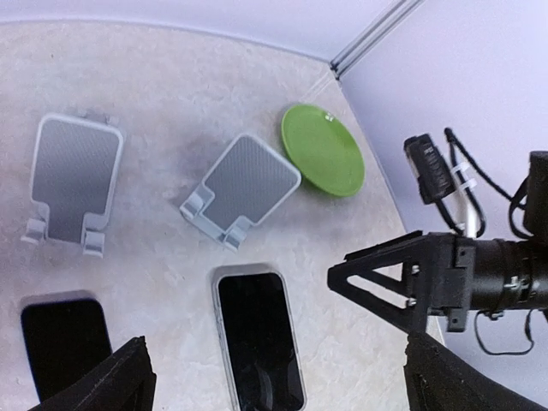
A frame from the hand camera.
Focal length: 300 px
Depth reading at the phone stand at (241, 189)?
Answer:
0.26 metres
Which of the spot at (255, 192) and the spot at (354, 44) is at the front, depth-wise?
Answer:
the spot at (255, 192)
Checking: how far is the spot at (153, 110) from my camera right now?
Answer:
0.31 metres
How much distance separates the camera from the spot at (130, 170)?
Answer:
0.27 metres
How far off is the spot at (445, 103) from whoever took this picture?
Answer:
0.47 metres
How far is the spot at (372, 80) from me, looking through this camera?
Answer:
0.59 metres
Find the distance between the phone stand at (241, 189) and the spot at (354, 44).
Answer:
0.50 metres
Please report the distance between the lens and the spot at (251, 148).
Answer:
0.24 metres
